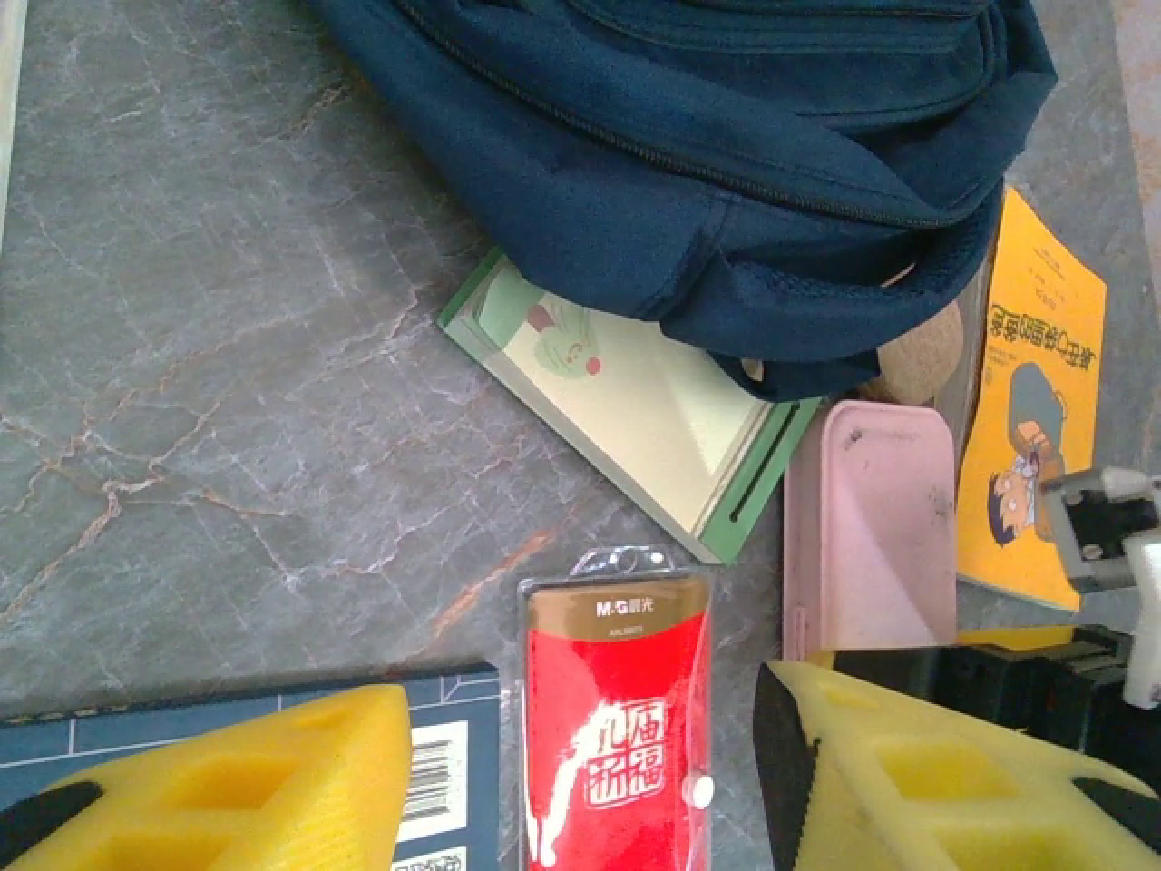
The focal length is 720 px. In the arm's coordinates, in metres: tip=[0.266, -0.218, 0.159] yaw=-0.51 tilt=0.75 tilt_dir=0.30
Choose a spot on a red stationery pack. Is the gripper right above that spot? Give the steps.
Red stationery pack: at (617, 728)
Going straight down, the gripper lands at: (325, 581)
Gap right in the image ≈ 0.101 m
Gap up in the image ≈ -0.060 m
Image right, in the arm's axes = (cos(yaw), sin(yaw)) = (cos(-0.51), sin(-0.51)) = (0.873, -0.488)
Image up, in the arm's axes = (-sin(yaw), cos(yaw)) = (0.488, 0.873)
Move = gap right × image right + gap up × image up = 0.101 × (0.873, -0.488) + (-0.060) × (0.488, 0.873) = (0.059, -0.102) m
Target = tip + move = (0.266, -0.218) + (0.059, -0.102) = (0.325, -0.320) m
Length of the move = √(0.059² + (-0.102)²) = 0.118 m
Lined up (within 0.02 m)? 0.118 ≥ 0.02, so no
